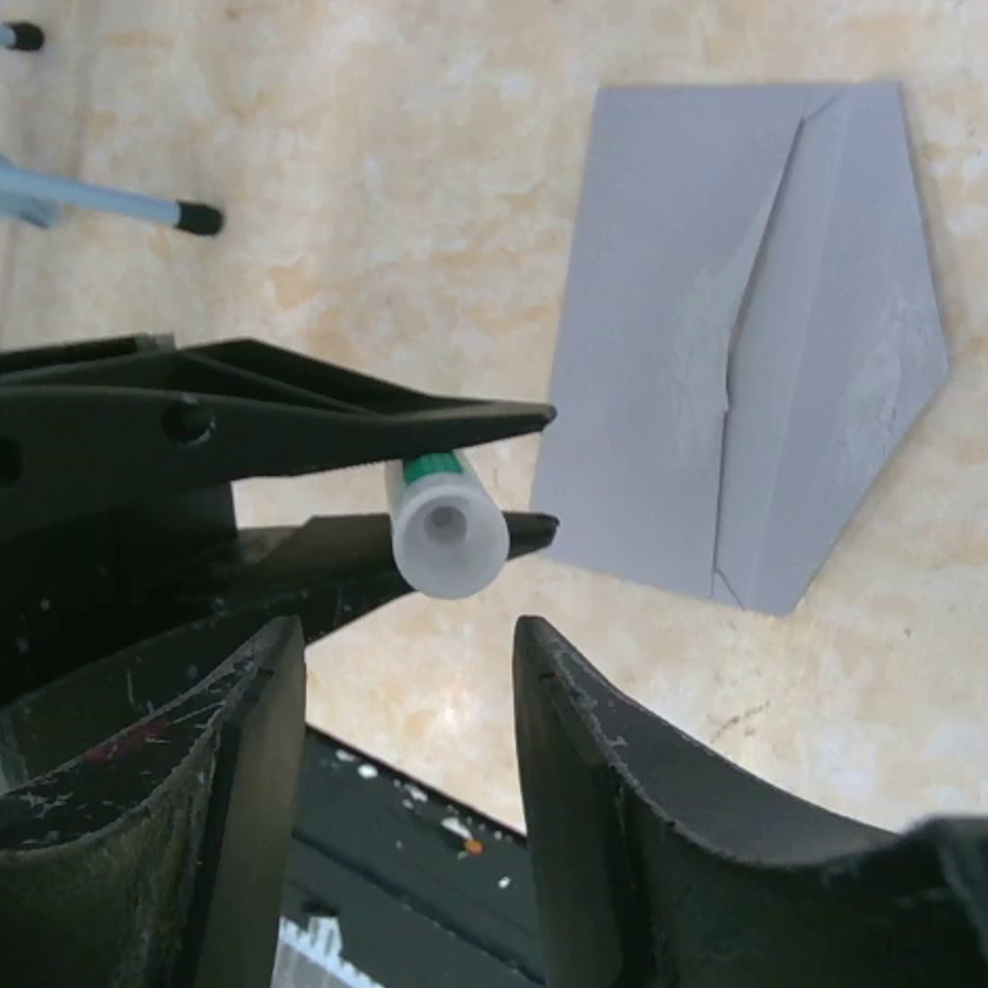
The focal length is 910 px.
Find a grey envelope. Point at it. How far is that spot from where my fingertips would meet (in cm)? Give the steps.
Where the fingertips would meet: at (408, 635), depth ≈ 14.9 cm
Grey envelope: at (749, 351), depth ≈ 38.8 cm
Ahead = object depth - fingertip depth = 38.8 - 14.9 = 23.9 cm
Right of the fingertips ≈ 14.0 cm
Down from the fingertips ≈ -8.8 cm
Total distance = √(ahead² + right² + down²) = √(23.9² + 14.0² + (-8.8)²) = 29.1 cm
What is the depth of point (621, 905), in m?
0.07
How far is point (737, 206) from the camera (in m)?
0.39
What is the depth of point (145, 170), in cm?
57.9
